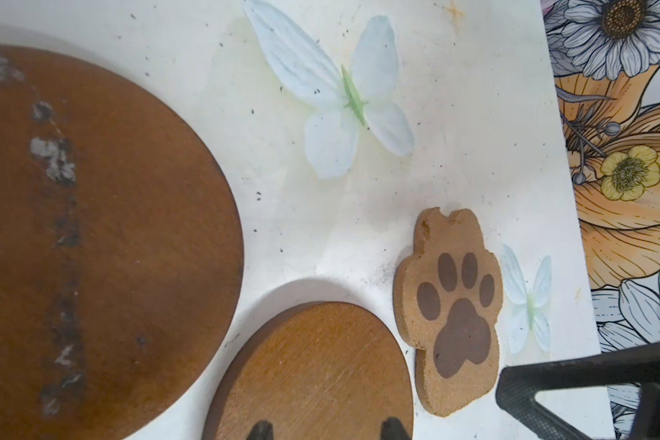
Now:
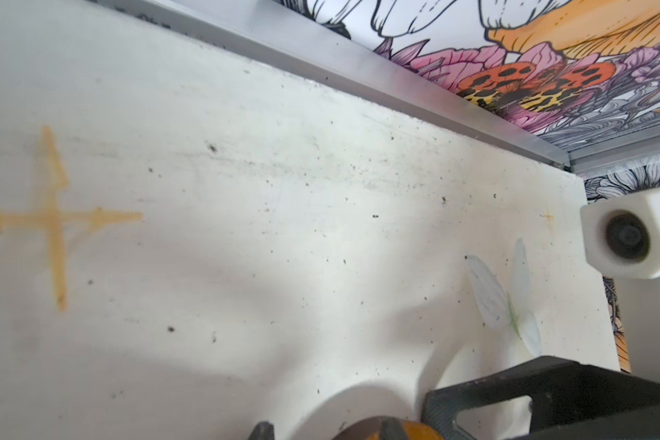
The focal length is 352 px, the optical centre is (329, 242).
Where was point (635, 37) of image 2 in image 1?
out of view
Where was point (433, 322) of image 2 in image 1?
[155, 52]
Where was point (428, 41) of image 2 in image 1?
out of view
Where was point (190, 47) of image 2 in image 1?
out of view
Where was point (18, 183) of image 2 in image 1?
out of view
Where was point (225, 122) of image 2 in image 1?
out of view
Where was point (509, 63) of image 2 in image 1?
out of view
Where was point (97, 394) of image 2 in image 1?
out of view
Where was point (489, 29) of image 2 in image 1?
out of view
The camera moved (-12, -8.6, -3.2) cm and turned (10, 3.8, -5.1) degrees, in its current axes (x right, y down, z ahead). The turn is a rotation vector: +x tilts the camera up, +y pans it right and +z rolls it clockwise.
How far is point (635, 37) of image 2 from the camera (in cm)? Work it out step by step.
Same point in image 1: out of view, so can't triangulate
Estimated depth: about 23.2 cm
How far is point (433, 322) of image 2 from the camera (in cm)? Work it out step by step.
Same point in image 1: (155, 52)
Lens distortion: small, but non-square pixels can throw off triangulation
Estimated depth: about 17.1 cm
